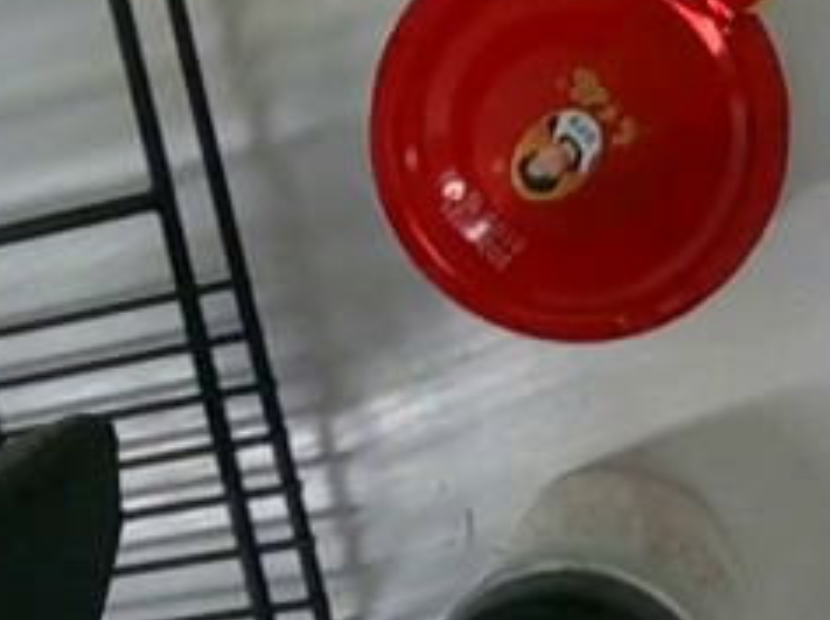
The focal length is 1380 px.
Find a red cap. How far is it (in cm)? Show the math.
Location: (576, 99)
Opposite edges: (372, 127), (786, 127)
Size in pixels = 786 − 372 = 414 px
Physical size ≈ 6.4 cm
Distance from the camera = focal length × physical size ÷ size in pixels = 1380 × 6.4 ÷ 414 = 21.3 cm
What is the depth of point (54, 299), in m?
0.37
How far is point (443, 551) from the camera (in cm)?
36.3
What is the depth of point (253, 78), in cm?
35.9
